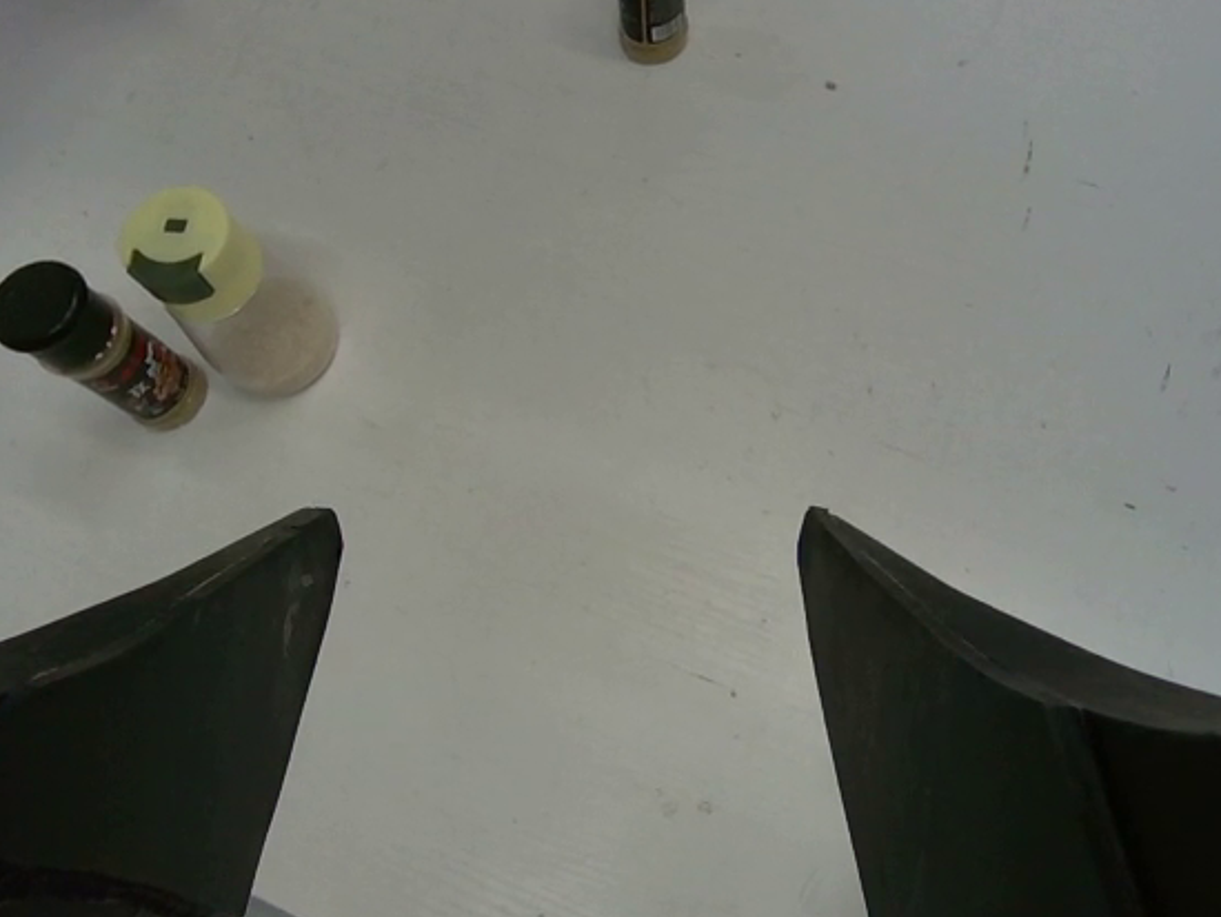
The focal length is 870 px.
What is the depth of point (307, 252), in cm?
46.8
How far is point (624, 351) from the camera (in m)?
0.436
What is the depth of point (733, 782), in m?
0.368
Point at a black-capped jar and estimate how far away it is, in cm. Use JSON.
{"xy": [47, 314], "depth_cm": 34.6}
